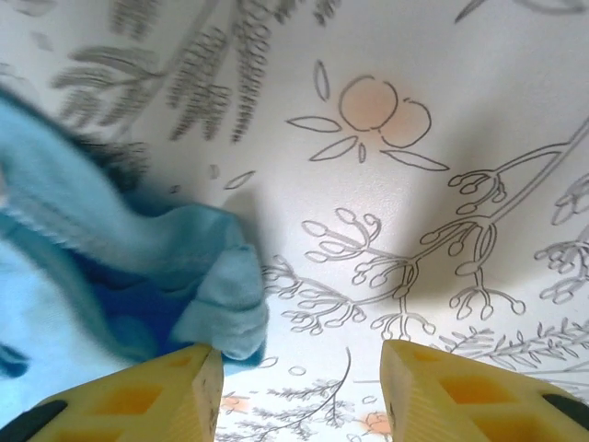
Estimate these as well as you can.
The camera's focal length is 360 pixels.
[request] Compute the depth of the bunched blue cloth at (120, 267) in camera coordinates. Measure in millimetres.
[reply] 90 millimetres
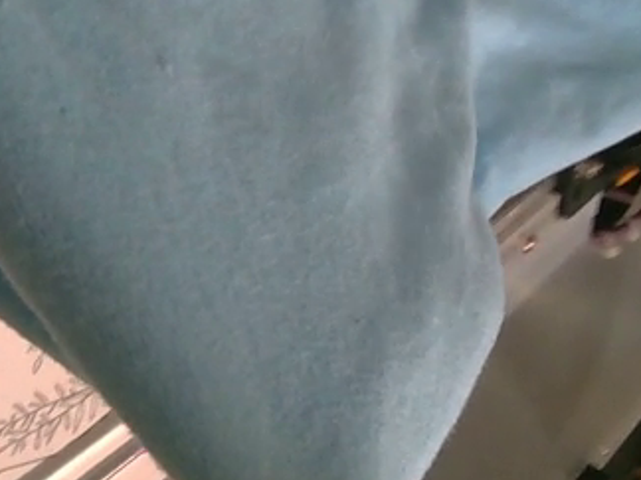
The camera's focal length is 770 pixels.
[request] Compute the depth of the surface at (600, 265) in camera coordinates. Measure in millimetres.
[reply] 535 millimetres
